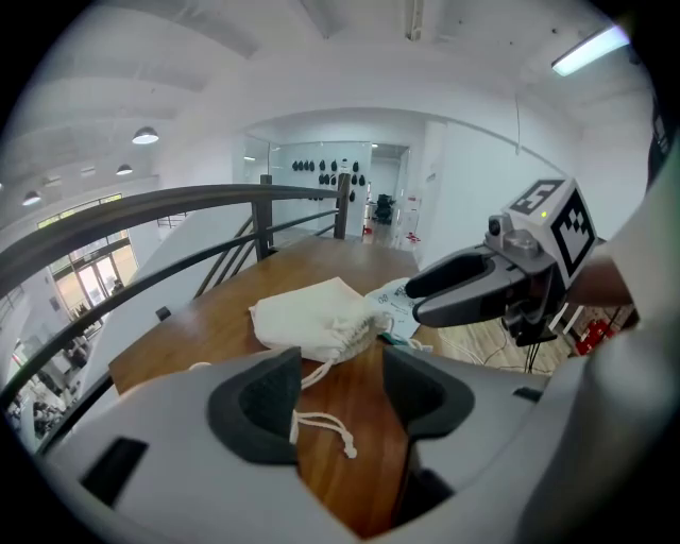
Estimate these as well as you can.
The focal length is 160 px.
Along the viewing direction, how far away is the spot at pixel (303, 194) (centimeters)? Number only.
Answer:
102.5
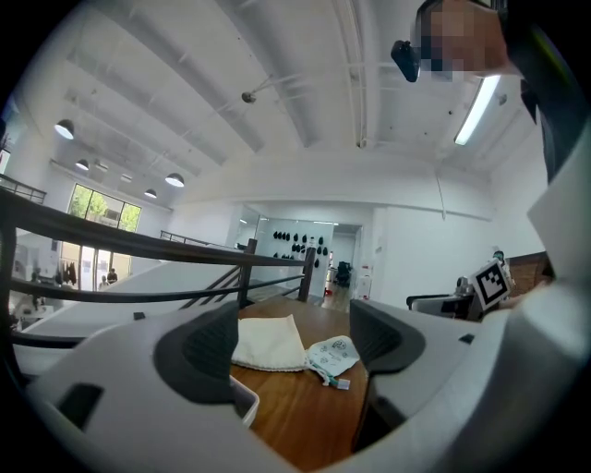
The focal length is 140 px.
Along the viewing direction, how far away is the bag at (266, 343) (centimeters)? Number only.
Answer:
37.5
